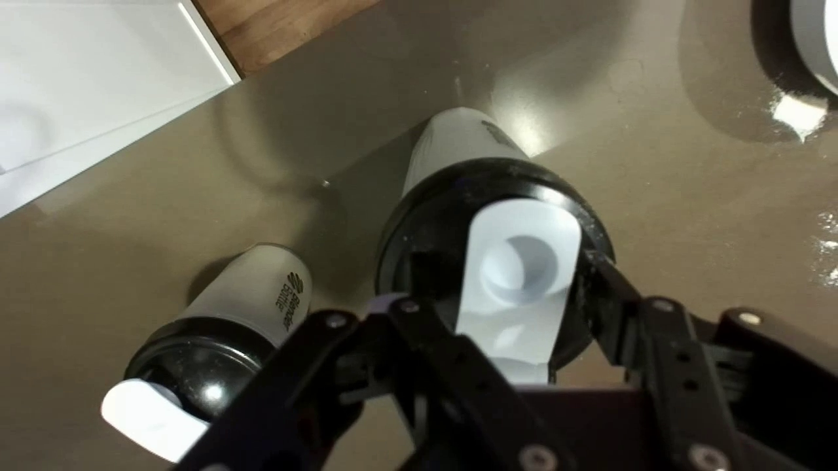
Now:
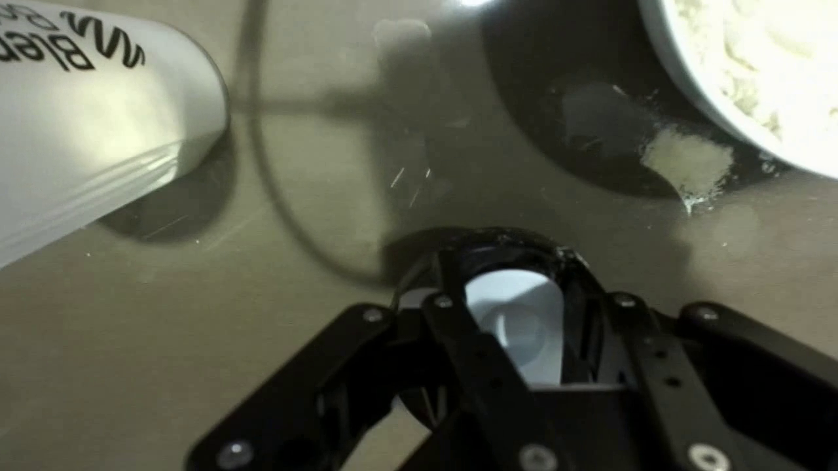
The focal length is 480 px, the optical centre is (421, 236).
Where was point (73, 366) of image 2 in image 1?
hidden
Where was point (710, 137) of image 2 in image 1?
[814, 94]
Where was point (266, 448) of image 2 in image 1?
on the gripper
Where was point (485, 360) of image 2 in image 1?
on the gripper
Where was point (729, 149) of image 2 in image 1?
[825, 99]
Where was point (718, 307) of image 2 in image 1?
on the gripper
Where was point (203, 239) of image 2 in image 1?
hidden
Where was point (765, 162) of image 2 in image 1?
out of view
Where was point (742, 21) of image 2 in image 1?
out of view
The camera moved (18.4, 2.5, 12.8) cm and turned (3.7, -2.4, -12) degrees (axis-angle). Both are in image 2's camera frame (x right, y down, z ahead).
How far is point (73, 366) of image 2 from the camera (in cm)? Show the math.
Match in image 1: hidden, so can't triangulate
Depth by eye ≈ 30.2 cm
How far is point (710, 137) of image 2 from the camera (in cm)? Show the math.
Match in image 1: (814, 94)
Lens distortion: small
With the camera's turn undone = (814, 94) rotated by (-3.7, 2.4, 12) degrees = (862, 211)
Disparity in x = 862 - 710 = 152 px
Pixels from centre = 862 - 421 = 441 px
Depth = (focal length * move right - pixels from centre * move ahead) / disparity = (480 * 18.4 - 441 * 12.8) / 152 = (8832 - 5644.8) / 152 = 3187.2 / 152 = 21.0 cm
